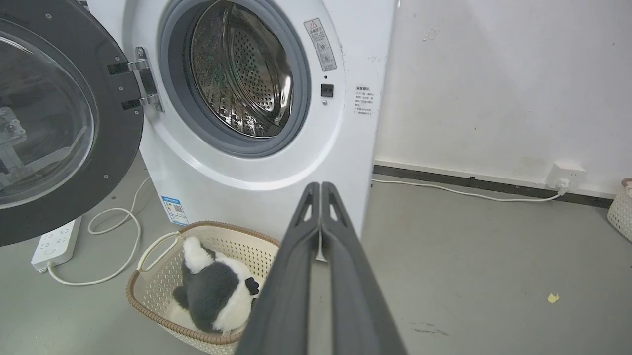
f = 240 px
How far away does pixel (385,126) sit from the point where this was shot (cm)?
94.2
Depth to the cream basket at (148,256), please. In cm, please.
50.8
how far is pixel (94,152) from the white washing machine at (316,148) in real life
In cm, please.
44.7
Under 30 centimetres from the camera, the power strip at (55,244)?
No.
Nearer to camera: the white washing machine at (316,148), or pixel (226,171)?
white washing machine at (316,148)
